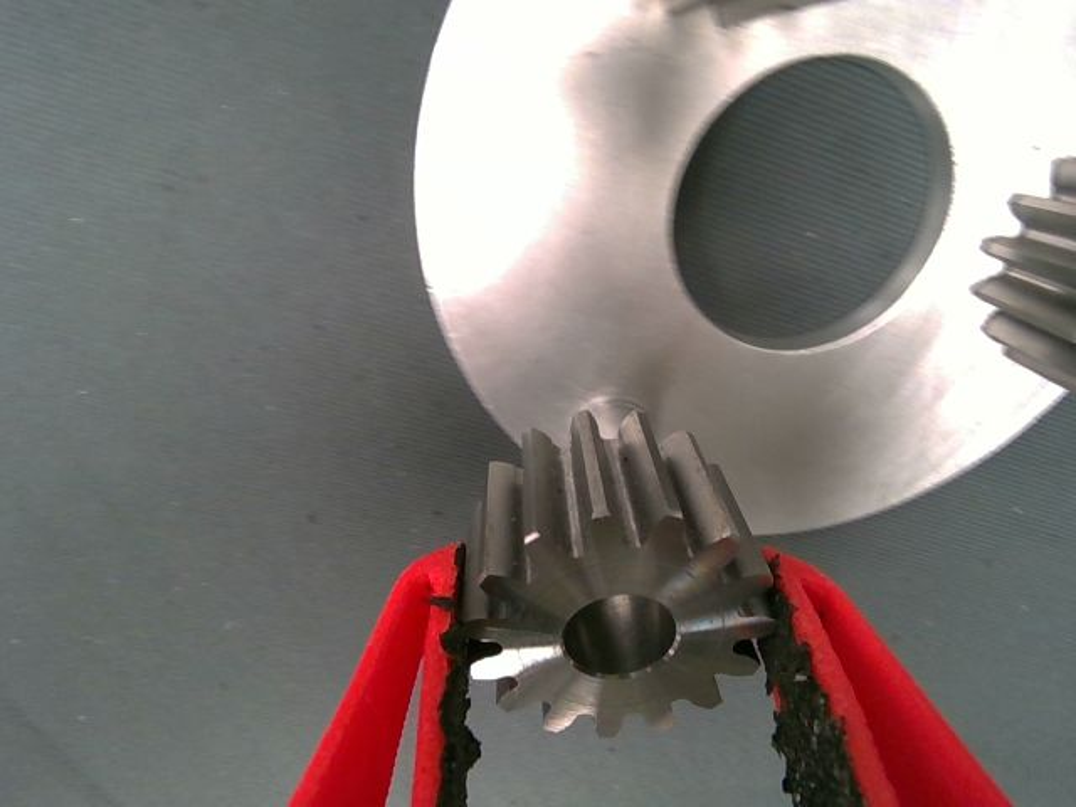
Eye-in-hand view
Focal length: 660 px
**Would the smaller gear turn out too wide for fingers spreading to 100 mm?**
no

**Compared with the round metal plate at x=569, y=110, is the smaller gear down or up in the picture?**
down

